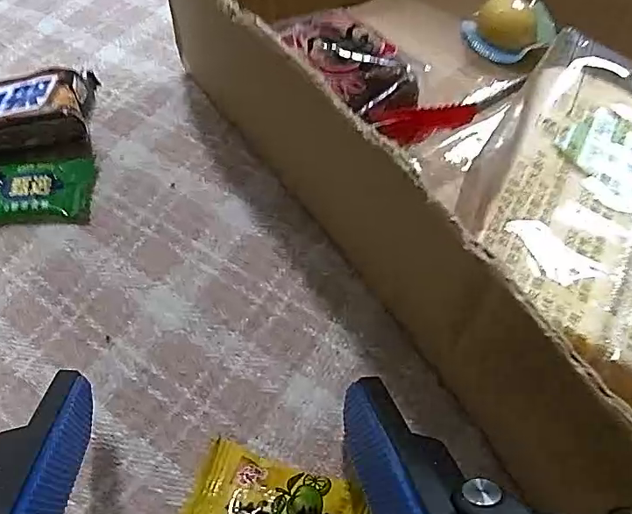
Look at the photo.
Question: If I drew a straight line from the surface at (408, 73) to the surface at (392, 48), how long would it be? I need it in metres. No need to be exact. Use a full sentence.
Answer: Taking depth into account, the surface at (408, 73) and the surface at (392, 48) are 0.01 meters apart.

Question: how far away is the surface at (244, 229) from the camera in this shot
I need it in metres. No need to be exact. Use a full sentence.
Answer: The depth of the surface at (244, 229) is 0.17 meters.

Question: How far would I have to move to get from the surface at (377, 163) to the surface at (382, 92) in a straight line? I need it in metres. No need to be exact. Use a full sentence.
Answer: Going straight from the surface at (377, 163) to the surface at (382, 92) covers 0.05 meters.

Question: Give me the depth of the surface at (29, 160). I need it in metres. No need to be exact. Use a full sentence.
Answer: The surface at (29, 160) is at a depth of 0.17 meters.

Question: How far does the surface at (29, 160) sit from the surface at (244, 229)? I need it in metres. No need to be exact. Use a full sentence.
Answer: As the crow flies, the surface at (244, 229) to the surface at (29, 160) is 0.09 meters.

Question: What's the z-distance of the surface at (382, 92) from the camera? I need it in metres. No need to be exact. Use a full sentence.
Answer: The estimated depth of the surface at (382, 92) from the camera is 0.15 meters.

